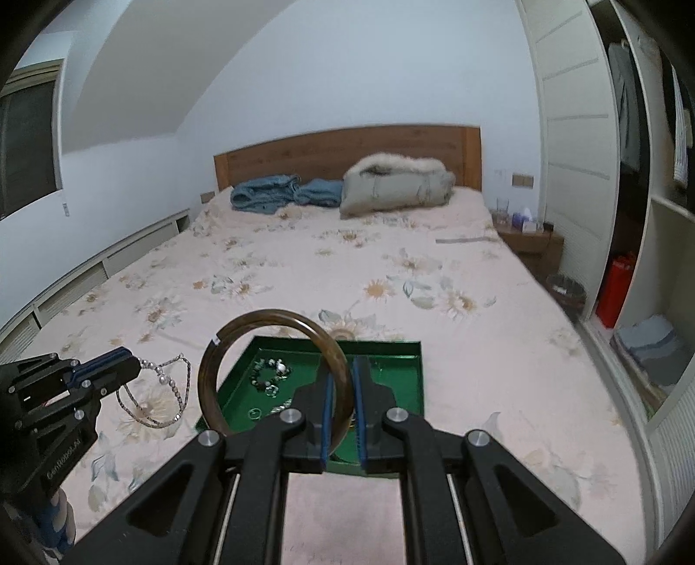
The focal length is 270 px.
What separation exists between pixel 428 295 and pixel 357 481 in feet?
1.42

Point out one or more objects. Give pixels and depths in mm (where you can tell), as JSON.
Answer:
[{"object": "bead bracelet", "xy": [269, 374]}, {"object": "dark brown bangle", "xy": [243, 330]}, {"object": "nightstand", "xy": [530, 244], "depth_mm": 1172}, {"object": "tray", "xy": [415, 348], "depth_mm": 416}, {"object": "silver bead necklace", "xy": [159, 391]}]

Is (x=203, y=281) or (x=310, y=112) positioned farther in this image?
(x=310, y=112)

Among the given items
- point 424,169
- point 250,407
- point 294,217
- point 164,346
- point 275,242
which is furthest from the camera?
point 294,217

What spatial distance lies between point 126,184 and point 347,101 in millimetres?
1642

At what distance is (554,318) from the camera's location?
44.1cm

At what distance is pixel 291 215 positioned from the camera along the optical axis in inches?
53.53

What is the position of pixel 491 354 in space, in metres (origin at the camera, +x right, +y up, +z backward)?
(0.250, -0.105, -0.396)

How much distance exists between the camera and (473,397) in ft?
1.08

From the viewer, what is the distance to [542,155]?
1.20 meters

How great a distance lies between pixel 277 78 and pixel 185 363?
1839mm

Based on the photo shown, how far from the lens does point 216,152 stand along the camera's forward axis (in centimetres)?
169.2

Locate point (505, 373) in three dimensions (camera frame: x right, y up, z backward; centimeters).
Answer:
(25.4, -12.8, -35.1)

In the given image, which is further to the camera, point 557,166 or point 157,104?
point 157,104

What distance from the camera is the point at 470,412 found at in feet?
1.00

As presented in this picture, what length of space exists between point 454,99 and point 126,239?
237.9cm

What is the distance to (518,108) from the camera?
1.10 meters

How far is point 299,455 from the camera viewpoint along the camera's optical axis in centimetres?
6.1
